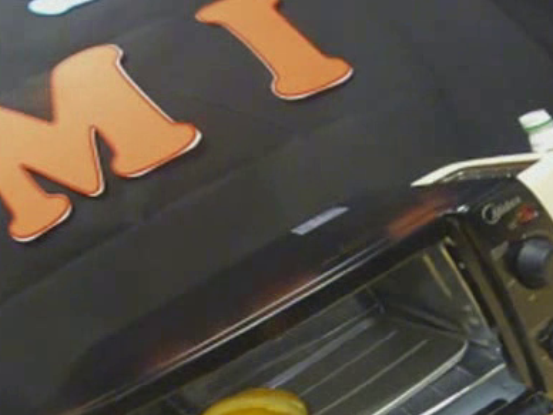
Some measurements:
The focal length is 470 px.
Q1. The toaster oven at (349, 340) is how far from the point at (412, 207), in centimetres? Roughly is fine. Just the number.
A1. 18

Q2. The point at (512, 97) is how far from the point at (384, 39), in centimetres? Roughly is fine. Just the number.
A2. 29

Q3. The point at (210, 14) is how far from the point at (278, 123), in centimetres? Roughly is fine. Just the number.
A3. 26

Q4. The point at (550, 130) is how far from the point at (335, 280), in centimetres? Roughly is fine. Just the number.
A4. 42

Q5. Which one is less deep in the scene, the toaster oven at (349, 340) or the point at (210, 14)?
A5. toaster oven at (349, 340)

Q6. whats closer to the camera the point at (412, 207) or the point at (384, 39)
A6. point at (412, 207)

